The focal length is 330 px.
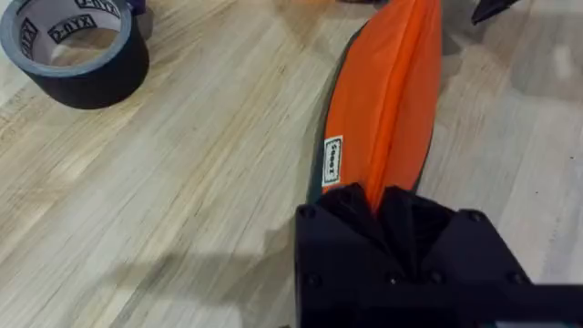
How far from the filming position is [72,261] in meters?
0.24

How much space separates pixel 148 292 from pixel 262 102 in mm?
180

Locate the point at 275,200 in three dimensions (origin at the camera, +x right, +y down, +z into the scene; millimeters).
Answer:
(-11, 28, 274)

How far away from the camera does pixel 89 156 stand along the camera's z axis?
26.9 centimetres

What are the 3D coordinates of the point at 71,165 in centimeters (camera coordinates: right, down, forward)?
(-17.4, -0.2, 26.5)

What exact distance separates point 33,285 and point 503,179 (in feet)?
1.28

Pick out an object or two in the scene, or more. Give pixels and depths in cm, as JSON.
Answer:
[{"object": "orange fabric", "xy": [387, 118], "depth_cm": 20.4}, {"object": "black tape roll", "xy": [78, 46], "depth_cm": 30.0}]

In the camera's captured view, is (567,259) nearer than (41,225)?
No

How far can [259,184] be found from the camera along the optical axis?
277 mm

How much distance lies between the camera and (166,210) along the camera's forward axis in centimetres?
26.2

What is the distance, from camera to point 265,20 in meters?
0.33

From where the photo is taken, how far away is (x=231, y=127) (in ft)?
0.96

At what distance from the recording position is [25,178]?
258 mm

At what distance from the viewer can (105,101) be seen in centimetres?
27.8

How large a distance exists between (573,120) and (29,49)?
0.50 meters

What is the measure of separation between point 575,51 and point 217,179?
0.41 metres

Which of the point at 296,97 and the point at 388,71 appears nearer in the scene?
the point at 388,71

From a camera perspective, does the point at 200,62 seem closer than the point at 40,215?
No
